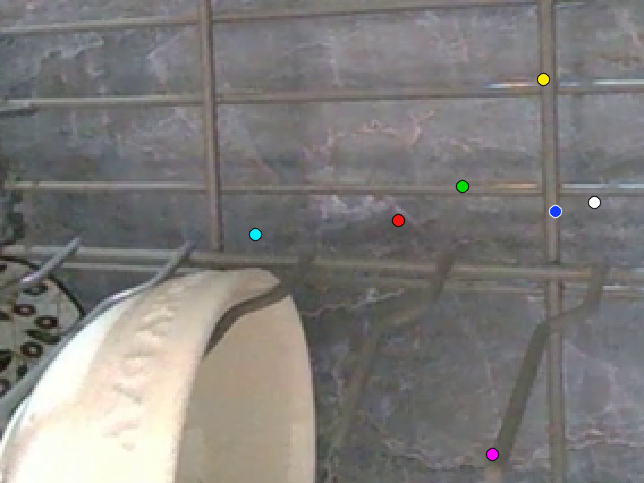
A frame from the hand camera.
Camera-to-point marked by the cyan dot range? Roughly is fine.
332 millimetres.

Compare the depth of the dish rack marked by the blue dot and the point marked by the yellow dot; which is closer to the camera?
The point marked by the yellow dot.

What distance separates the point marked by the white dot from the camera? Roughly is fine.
283 millimetres.

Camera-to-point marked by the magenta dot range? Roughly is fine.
313 millimetres.

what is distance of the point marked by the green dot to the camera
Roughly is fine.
298 millimetres.

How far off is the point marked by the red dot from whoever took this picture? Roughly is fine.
309 millimetres.

